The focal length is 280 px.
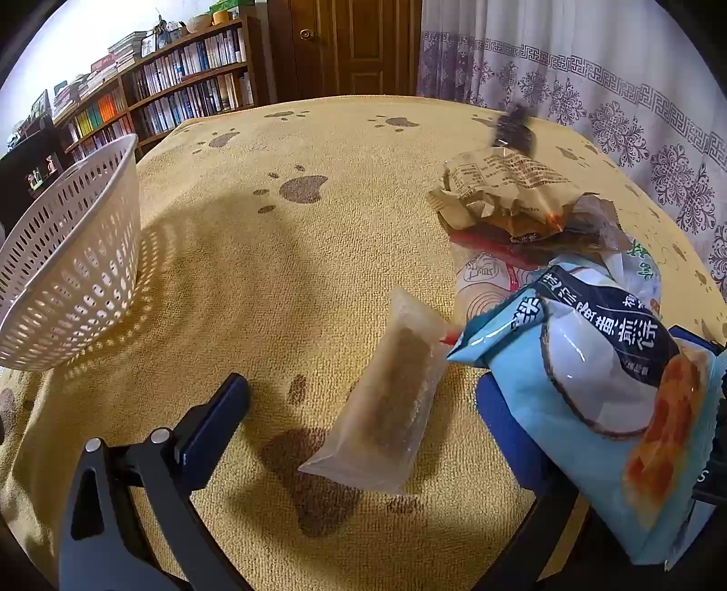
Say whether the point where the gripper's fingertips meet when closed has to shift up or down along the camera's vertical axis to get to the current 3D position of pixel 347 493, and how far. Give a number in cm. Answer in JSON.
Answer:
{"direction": "down", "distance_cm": 3.8}

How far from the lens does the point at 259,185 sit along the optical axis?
0.682ft

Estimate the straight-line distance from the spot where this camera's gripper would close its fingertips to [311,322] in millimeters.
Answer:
33

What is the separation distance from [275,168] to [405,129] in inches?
6.51

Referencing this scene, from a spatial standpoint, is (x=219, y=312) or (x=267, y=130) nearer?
(x=219, y=312)

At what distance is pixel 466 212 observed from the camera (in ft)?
0.409

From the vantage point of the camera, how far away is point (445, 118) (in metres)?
0.323

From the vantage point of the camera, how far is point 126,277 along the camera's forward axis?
0.116 m

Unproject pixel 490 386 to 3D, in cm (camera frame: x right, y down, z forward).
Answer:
(4.9, 3.3, 9.3)

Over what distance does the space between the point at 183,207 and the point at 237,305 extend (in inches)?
5.05

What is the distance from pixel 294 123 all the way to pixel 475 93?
98.7 centimetres

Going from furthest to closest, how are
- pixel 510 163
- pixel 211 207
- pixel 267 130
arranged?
pixel 267 130 > pixel 211 207 > pixel 510 163

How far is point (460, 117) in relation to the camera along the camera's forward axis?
0.333 m

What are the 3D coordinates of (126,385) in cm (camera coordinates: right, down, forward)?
(-12.3, 4.6, 10.3)

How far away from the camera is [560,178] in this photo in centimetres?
10.1

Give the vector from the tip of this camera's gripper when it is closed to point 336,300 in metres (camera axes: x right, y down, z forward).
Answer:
(-0.012, -0.033, 0.009)

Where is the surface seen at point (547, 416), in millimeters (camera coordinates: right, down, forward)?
(51, 32, 58)

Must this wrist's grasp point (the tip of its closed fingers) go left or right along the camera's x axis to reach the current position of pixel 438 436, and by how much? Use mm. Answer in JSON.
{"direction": "right", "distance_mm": 31}

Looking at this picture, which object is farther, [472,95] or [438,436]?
[472,95]

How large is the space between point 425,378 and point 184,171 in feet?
0.977

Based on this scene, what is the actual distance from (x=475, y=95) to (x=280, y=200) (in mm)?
1107

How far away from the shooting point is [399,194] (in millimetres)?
197

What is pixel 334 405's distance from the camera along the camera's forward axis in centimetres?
10.8

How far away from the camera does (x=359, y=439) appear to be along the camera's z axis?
3.21 inches

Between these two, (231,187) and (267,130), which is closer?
(231,187)

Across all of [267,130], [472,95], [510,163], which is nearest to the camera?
[510,163]

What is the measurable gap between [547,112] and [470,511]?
0.971 m
